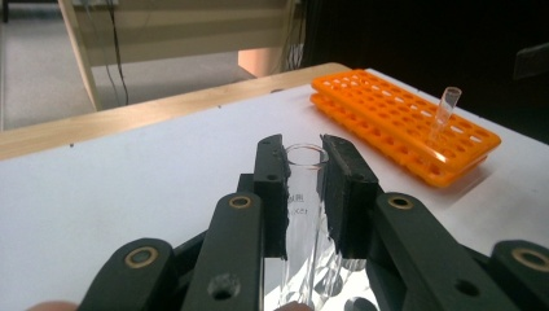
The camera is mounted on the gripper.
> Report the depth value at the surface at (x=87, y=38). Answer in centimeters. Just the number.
126.4
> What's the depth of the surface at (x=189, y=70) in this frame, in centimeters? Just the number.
222.4
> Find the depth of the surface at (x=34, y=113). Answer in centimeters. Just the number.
158.5
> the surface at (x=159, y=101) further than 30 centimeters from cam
yes
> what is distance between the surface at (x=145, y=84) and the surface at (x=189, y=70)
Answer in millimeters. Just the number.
396
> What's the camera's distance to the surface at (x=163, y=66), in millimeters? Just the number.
2235
